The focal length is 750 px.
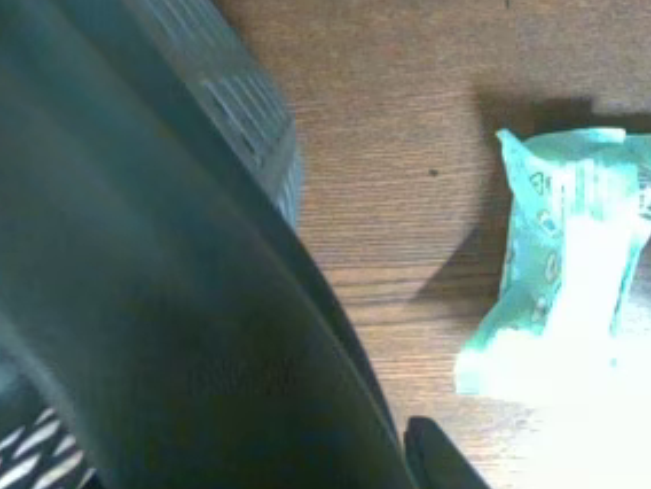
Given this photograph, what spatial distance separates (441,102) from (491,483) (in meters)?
0.185

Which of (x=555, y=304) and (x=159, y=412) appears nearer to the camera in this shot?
(x=159, y=412)

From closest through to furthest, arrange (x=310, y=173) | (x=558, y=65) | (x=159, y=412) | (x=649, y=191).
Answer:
(x=159, y=412), (x=649, y=191), (x=558, y=65), (x=310, y=173)

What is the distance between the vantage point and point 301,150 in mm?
333

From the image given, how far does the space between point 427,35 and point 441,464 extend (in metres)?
0.261

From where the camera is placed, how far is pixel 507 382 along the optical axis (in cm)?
32.1

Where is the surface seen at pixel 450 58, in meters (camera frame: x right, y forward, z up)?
(0.053, 0.316, 0.080)

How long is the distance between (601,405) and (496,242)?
0.301ft

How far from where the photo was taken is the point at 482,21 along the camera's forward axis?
311 mm

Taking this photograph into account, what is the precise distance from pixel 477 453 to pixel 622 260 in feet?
0.413

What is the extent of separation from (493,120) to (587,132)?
1.55 inches

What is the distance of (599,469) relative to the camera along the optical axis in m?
0.364

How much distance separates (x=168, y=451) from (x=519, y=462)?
327 millimetres

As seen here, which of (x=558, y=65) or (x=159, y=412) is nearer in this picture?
(x=159, y=412)

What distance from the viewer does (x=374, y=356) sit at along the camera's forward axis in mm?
358

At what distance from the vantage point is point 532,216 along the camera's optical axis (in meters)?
0.304

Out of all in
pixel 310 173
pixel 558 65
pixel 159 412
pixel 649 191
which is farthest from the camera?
pixel 310 173

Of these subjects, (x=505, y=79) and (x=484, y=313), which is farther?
(x=484, y=313)

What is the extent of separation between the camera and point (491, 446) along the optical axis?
0.366m

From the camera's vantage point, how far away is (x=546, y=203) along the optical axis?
0.294 metres

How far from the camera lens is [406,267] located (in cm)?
34.5

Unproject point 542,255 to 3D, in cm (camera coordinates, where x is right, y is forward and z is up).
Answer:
(8.6, 30.2, -0.4)

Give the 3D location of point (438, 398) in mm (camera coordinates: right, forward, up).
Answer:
(53, 361, -72)
